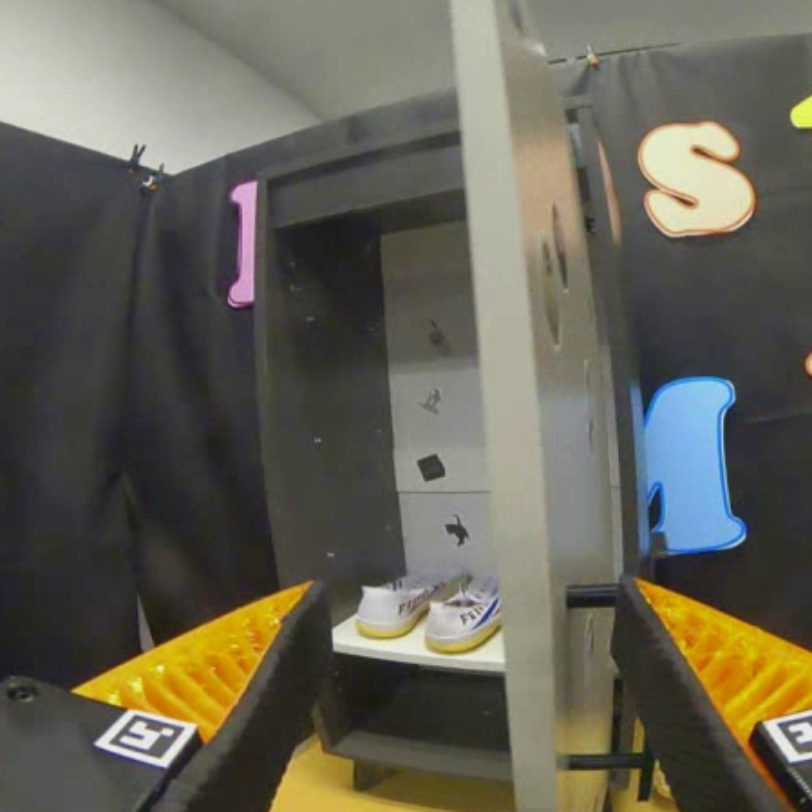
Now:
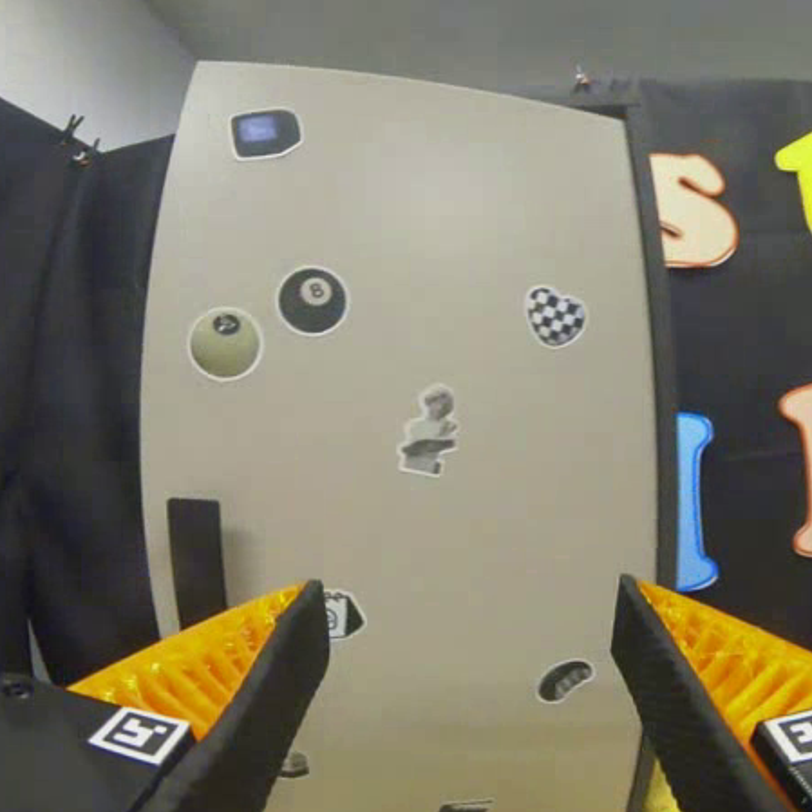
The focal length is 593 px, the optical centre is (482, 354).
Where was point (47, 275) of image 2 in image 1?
[128, 296]
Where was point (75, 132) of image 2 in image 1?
[139, 161]
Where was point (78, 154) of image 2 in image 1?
[147, 180]
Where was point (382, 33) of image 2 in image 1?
[424, 26]
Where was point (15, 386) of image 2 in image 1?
[108, 400]
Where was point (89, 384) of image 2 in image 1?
[178, 392]
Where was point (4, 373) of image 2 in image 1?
[96, 390]
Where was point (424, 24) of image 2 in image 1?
hidden
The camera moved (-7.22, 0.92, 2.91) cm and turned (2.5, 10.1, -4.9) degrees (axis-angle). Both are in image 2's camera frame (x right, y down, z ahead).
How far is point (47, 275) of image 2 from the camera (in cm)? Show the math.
In image 1: (128, 296)
Lens distortion: too large to triangulate
Depth ≈ 103.5 cm
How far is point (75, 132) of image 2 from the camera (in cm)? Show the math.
In image 1: (139, 161)
Lens distortion: too large to triangulate
Depth ≈ 119.6 cm
